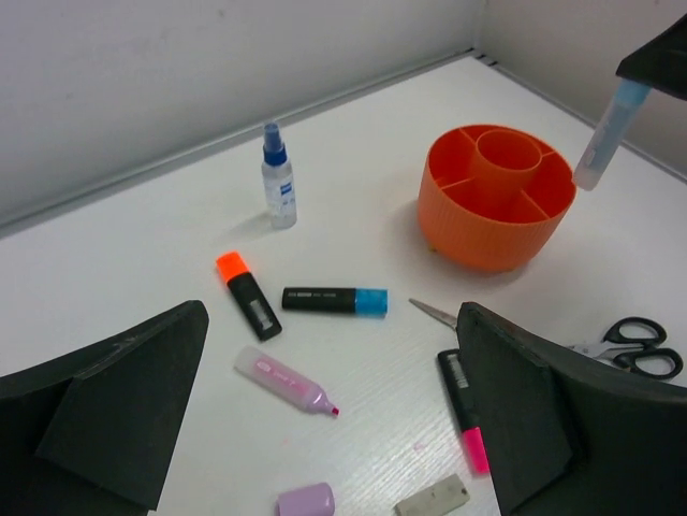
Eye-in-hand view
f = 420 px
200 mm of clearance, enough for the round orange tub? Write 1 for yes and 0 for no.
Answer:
1
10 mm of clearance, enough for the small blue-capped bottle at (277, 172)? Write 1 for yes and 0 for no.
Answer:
0
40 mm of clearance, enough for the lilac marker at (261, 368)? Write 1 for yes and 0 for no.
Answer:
1
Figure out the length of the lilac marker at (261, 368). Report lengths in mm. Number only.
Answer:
103
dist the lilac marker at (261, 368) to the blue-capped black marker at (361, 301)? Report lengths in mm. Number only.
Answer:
113
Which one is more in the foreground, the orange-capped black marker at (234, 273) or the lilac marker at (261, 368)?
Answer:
lilac marker
